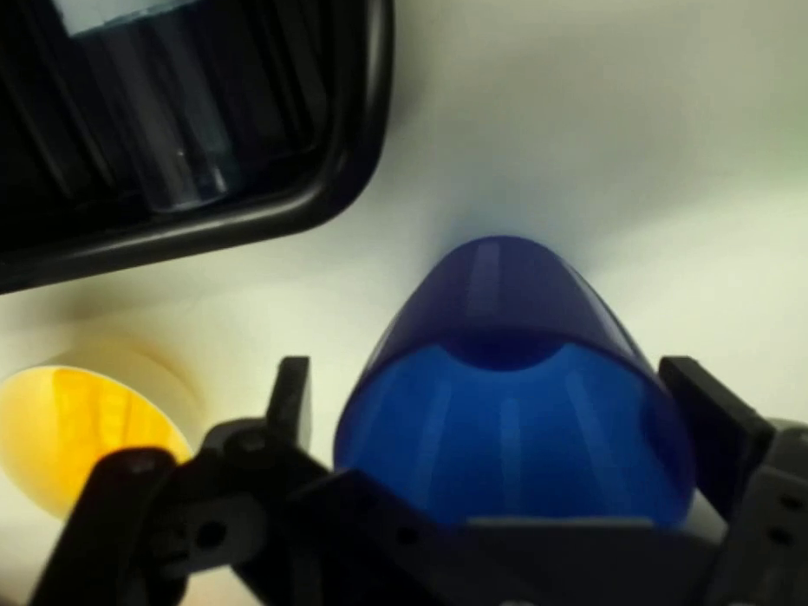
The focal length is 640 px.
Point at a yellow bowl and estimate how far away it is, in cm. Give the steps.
Position in the image: (97, 403)
Opposite edges: (0, 463), (180, 380)
Span in pixels = sqrt((180 - 0)^2 + (463 - 380)^2) = 198 px
Physical span ≈ 7.6 cm
Depth = focal length * physical span / span in pixels = 640 * 7.6 / 198 = 24.6 cm
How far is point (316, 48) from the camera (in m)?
0.180
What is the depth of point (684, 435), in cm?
13.7
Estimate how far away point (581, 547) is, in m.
0.090
